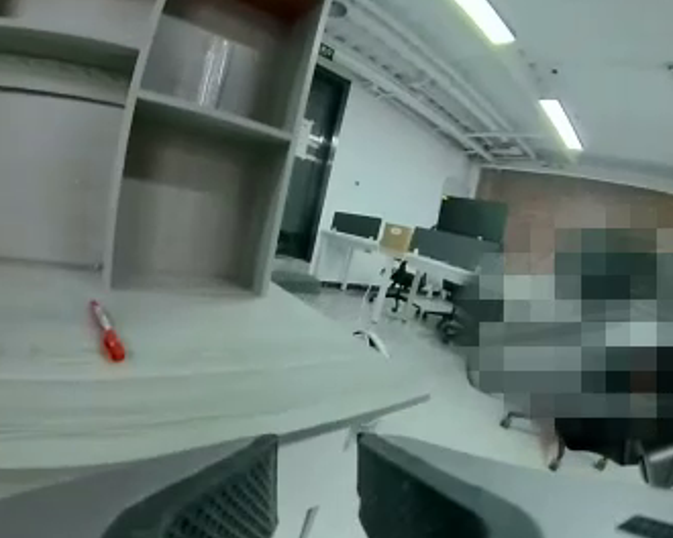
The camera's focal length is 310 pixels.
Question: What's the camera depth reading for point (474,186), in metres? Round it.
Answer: Around 5.2 m.

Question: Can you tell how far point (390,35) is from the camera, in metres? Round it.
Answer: Point (390,35) sits about 2.4 m away.

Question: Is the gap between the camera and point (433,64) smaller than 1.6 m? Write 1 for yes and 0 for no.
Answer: 0

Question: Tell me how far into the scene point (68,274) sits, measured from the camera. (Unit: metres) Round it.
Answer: Maybe 0.4 m.

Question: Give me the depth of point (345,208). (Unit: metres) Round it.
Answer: It's 3.9 m away.

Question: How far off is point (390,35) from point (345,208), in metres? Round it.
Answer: Looks like 2.0 m.

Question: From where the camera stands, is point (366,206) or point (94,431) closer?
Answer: Point (94,431) is closest.

